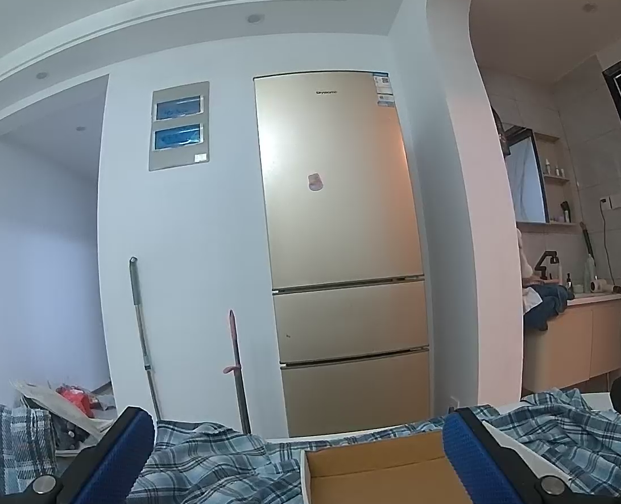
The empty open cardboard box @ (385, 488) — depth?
0.311 meters
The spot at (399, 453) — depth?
0.360 meters
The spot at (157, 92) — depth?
1.714 meters
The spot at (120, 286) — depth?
1.589 meters
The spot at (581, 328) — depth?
1.244 meters
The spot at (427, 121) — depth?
1.564 meters
